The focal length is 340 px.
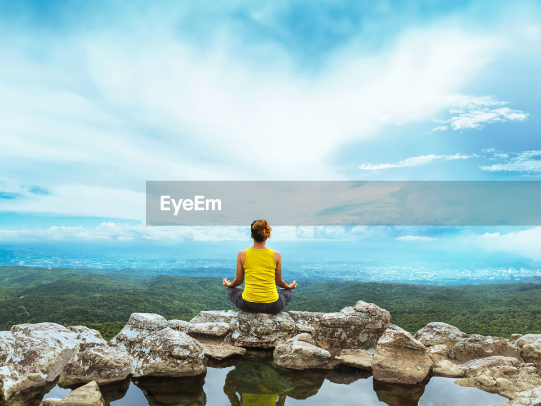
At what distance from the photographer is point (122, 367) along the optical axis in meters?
5.44

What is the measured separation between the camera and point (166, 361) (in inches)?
222

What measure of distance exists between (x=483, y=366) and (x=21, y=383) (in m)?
7.47

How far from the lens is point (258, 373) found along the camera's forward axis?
19.3 ft

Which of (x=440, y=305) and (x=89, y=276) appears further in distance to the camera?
(x=89, y=276)

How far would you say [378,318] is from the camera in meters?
7.29

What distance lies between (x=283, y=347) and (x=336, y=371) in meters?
1.02

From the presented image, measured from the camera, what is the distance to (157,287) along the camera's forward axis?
5270cm

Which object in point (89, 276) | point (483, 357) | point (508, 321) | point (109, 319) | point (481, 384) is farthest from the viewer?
point (89, 276)

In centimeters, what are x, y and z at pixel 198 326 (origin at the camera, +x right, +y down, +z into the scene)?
(-161, 274, 733)

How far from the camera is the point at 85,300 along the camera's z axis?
4716 cm

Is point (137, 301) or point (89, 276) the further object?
point (89, 276)

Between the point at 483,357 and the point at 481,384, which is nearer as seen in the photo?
the point at 481,384

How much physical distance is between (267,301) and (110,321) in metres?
33.8

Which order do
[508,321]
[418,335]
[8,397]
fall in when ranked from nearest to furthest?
[8,397]
[418,335]
[508,321]

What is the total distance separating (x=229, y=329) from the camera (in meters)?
7.41

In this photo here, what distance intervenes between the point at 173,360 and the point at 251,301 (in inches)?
76.5

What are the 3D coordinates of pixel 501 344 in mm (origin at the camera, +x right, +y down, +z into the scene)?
(4518, 2797, 6828)

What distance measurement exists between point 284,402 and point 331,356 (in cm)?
187

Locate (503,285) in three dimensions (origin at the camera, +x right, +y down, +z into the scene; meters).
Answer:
(38.94, 14.03, 58.33)

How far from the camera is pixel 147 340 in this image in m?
6.06

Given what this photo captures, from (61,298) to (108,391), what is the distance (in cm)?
5478

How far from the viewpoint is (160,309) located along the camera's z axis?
40.9 metres
